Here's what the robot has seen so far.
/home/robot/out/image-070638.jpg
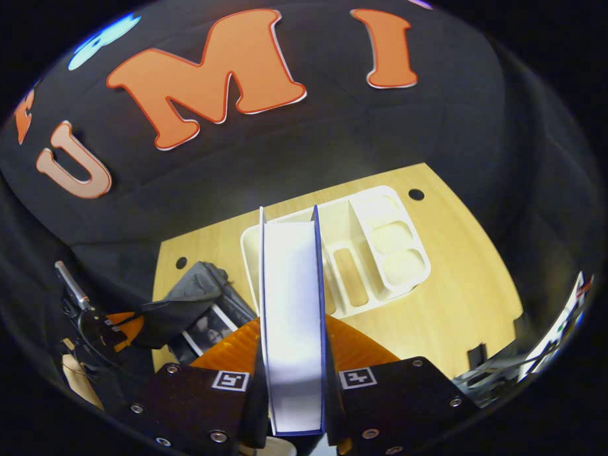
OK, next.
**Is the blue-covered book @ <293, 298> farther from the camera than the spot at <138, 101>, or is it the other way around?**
the spot at <138, 101>

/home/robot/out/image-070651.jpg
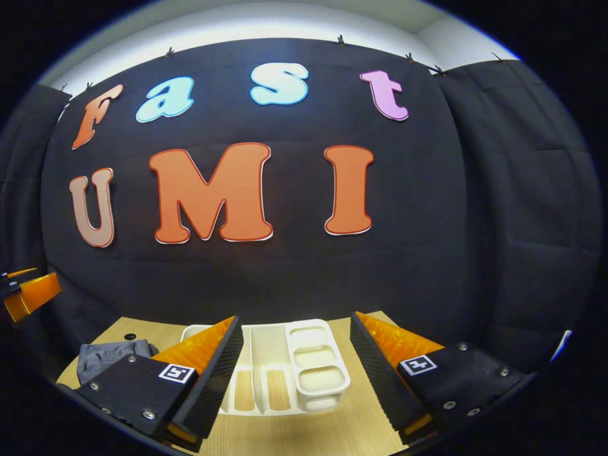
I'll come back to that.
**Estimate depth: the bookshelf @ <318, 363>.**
around 35.7 centimeters

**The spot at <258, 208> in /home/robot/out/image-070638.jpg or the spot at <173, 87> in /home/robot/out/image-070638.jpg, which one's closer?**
the spot at <173, 87> in /home/robot/out/image-070638.jpg

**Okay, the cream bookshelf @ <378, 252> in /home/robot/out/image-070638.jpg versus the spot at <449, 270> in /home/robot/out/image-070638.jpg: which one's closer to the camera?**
the cream bookshelf @ <378, 252> in /home/robot/out/image-070638.jpg

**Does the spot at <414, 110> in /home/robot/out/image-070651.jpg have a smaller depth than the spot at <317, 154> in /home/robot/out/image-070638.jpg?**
no

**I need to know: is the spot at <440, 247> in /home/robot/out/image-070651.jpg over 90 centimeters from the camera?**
no

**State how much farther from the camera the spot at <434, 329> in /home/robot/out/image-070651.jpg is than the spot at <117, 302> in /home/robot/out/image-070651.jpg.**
around 20.8 centimeters

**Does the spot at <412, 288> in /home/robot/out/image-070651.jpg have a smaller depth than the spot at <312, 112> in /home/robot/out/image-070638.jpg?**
no

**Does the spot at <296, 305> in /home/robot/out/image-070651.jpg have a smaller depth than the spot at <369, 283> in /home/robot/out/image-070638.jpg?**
no

